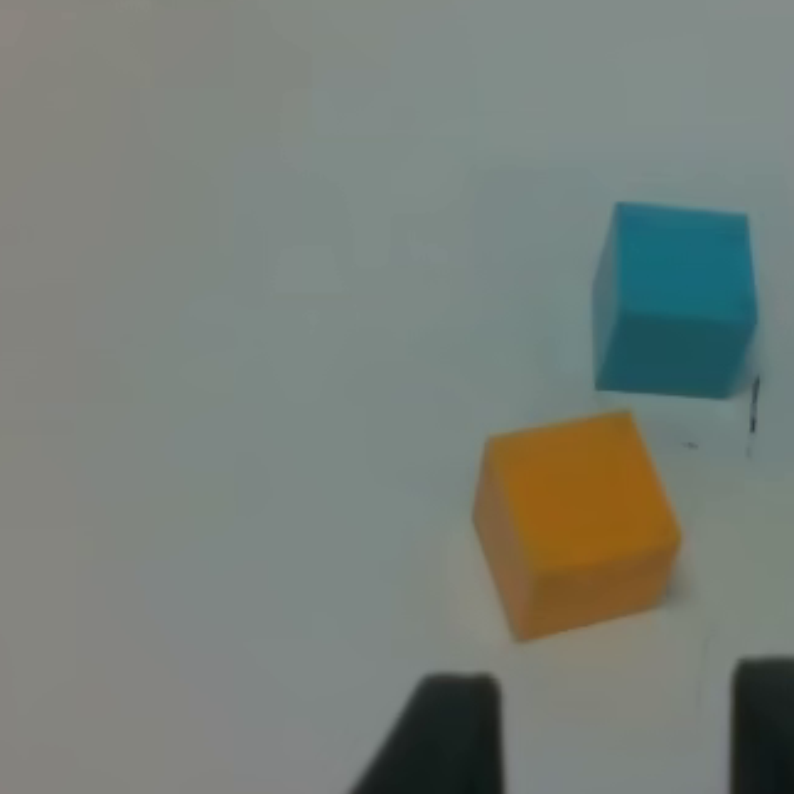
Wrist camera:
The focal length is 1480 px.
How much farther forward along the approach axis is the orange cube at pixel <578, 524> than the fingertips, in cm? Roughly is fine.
23 centimeters
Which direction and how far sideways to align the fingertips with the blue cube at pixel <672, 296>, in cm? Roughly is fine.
right by 3 centimeters
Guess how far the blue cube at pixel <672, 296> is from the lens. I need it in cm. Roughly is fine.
42 centimeters
